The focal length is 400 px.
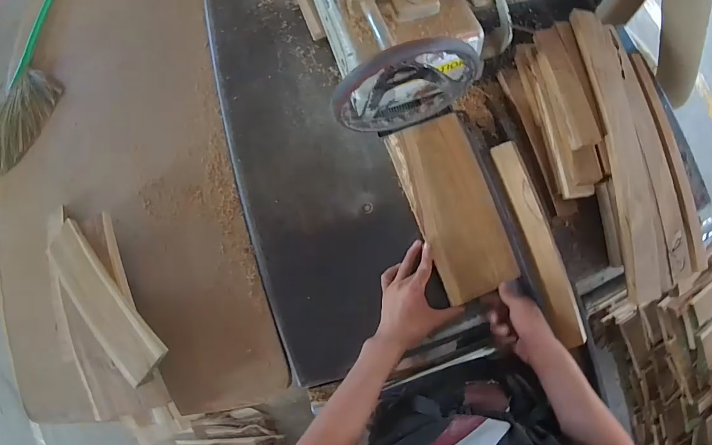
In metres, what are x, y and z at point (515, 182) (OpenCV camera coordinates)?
(0.246, -0.058, 0.573)

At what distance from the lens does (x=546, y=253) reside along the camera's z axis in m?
0.550

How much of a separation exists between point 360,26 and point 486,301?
1.543 ft

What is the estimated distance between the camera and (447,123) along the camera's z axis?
24.94 inches

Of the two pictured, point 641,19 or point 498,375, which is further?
point 641,19

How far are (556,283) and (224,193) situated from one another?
58.7cm

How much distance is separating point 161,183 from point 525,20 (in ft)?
2.689

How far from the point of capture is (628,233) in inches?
19.03

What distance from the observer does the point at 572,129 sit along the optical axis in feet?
1.705

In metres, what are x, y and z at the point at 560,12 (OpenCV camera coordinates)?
(0.445, -0.443, 0.680)

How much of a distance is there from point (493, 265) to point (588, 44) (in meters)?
0.408

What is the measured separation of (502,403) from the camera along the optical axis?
490 mm

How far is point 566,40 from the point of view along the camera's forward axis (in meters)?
0.554

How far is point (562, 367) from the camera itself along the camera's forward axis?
1.533 feet

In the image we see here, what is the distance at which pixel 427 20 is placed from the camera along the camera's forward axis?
518 millimetres

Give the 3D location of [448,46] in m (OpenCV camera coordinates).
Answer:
(0.101, -0.190, 0.389)

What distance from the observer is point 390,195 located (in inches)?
25.89

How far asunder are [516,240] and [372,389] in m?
0.310

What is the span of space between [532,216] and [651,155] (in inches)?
9.41
